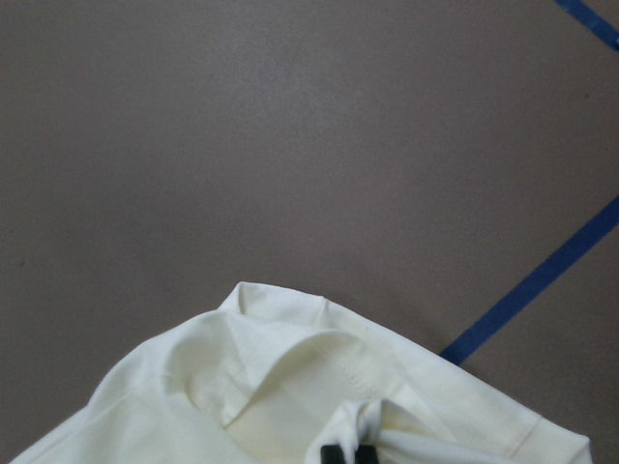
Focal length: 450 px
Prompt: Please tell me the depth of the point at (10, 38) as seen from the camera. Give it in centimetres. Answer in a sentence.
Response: The distance between the camera and the point at (10, 38) comes out to 28.3 centimetres.

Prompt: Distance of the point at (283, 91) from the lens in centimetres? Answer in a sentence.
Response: From the viewpoint of this photo, the point at (283, 91) is 25.5 centimetres away.

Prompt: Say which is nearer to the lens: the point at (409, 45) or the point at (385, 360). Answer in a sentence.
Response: Between the point at (385, 360) and the point at (409, 45), the nearer to the camera turns out to be the point at (385, 360).

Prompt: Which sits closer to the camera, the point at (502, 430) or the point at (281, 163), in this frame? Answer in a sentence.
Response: Between the point at (502, 430) and the point at (281, 163), the lens is nearest to the point at (502, 430).

